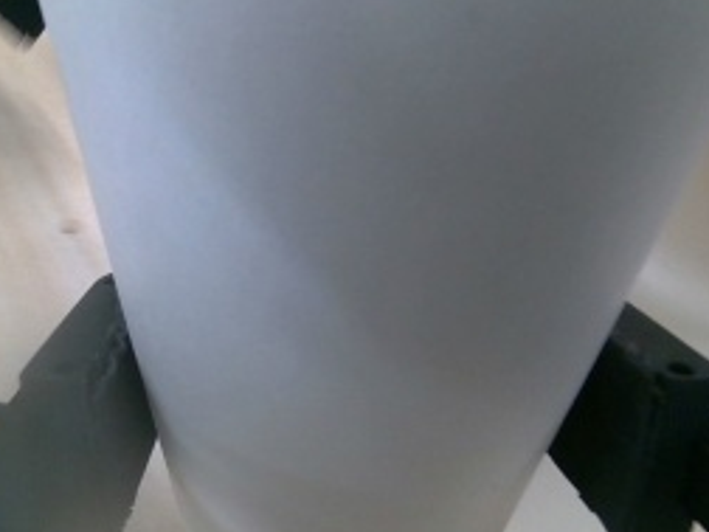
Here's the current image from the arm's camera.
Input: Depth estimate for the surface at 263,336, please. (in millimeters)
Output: Looks like 53 mm.
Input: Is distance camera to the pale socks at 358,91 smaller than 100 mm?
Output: No pale socks in view, so I can't say.
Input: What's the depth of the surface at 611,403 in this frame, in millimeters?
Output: 79 mm.
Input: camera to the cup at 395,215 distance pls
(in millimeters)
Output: Depth: 44 mm.
